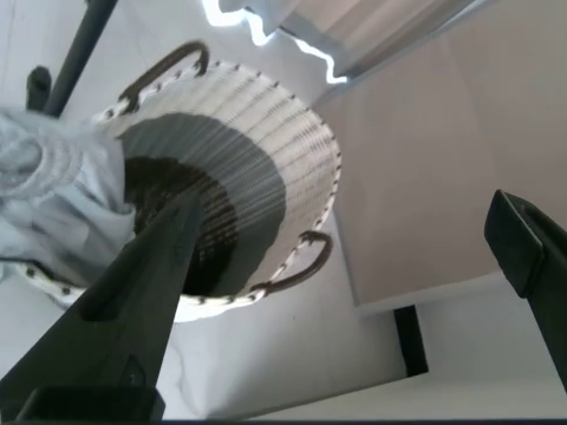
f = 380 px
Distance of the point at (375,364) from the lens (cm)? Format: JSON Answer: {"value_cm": 124.6}
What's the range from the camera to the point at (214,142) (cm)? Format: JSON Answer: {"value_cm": 82.1}
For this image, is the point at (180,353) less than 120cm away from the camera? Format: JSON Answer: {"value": true}
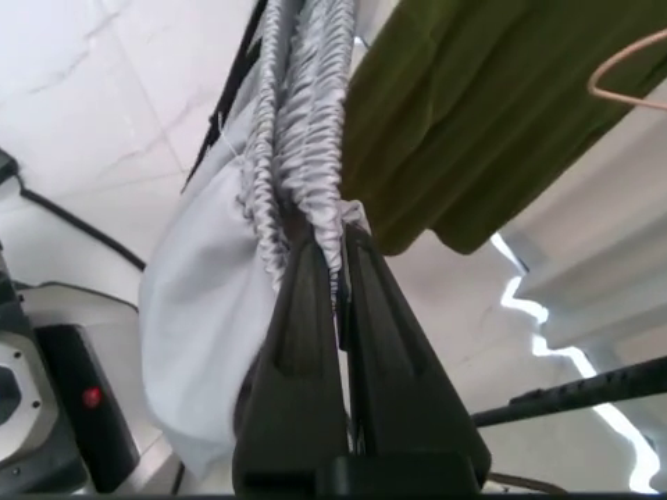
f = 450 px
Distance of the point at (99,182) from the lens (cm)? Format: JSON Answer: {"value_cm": 111.7}
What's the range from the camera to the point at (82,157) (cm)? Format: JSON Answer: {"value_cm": 111.2}
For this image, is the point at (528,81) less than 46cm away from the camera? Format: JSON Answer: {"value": false}
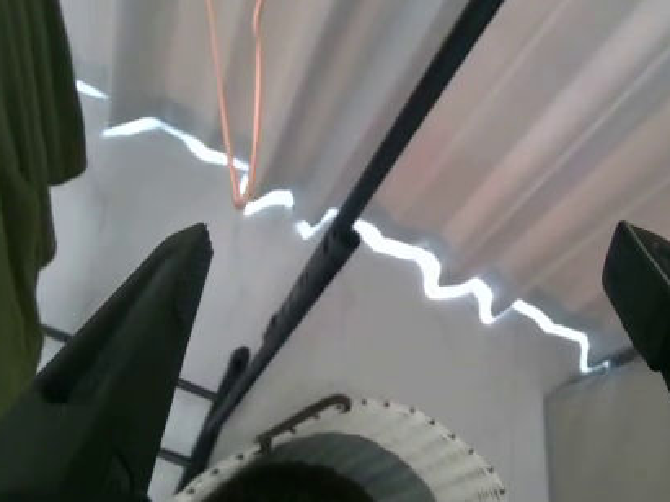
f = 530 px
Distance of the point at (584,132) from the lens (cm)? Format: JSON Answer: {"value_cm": 111.1}
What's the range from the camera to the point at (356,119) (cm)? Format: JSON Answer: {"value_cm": 123.0}
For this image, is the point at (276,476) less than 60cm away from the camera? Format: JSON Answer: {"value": false}
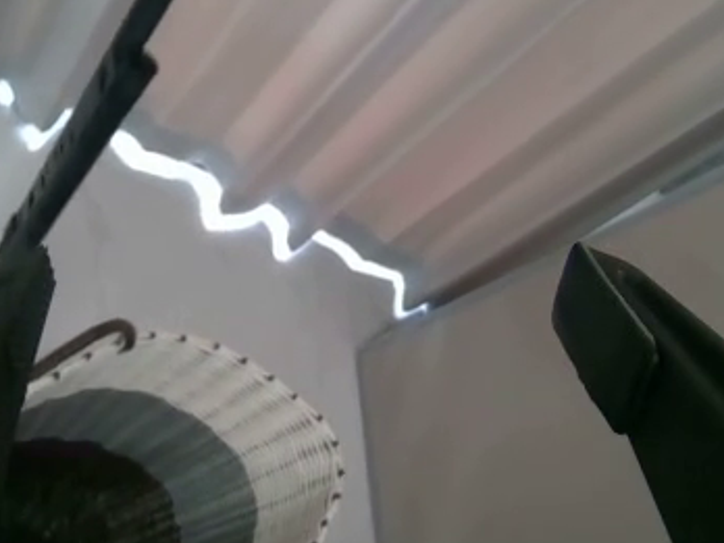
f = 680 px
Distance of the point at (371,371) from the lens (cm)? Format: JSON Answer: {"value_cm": 157.5}
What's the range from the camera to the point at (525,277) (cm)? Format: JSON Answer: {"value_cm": 140.8}
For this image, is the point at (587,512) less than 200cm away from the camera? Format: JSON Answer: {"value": true}
